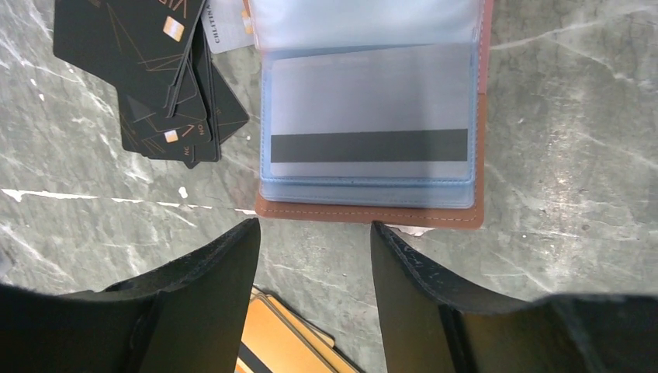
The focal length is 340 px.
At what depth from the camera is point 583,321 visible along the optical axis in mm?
32

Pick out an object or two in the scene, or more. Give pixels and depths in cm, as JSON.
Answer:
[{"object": "orange-gold cards", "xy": [283, 342], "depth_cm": 20.8}]

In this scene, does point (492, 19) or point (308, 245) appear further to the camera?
point (308, 245)

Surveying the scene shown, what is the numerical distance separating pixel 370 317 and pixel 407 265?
0.368 ft

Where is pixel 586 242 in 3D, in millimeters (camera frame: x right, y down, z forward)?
(115, 24, 148)

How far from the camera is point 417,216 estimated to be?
0.459 feet

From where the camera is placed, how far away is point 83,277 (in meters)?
0.262

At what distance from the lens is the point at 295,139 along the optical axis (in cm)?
15.1

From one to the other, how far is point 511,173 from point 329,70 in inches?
3.67

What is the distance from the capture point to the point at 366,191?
144 millimetres

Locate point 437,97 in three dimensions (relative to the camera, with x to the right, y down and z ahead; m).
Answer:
(0.044, -0.036, 0.134)

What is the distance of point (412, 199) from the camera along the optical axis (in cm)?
13.9

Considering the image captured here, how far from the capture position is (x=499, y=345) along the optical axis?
45mm

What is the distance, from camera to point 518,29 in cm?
13.5

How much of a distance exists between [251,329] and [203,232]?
6.8 cm

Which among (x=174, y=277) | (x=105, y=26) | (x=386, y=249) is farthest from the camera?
(x=105, y=26)

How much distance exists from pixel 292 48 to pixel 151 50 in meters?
0.086

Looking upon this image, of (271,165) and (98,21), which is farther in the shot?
(98,21)
